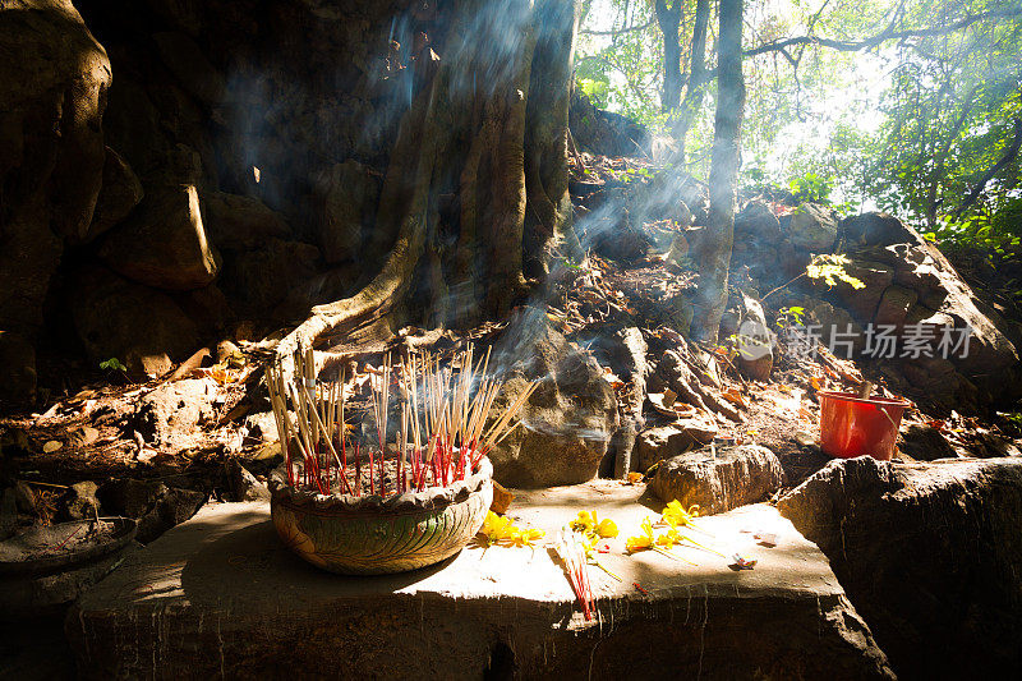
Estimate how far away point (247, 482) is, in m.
2.467
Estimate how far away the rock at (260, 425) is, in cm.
296.5
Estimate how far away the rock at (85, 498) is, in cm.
227.1
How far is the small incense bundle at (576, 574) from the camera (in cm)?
165.0
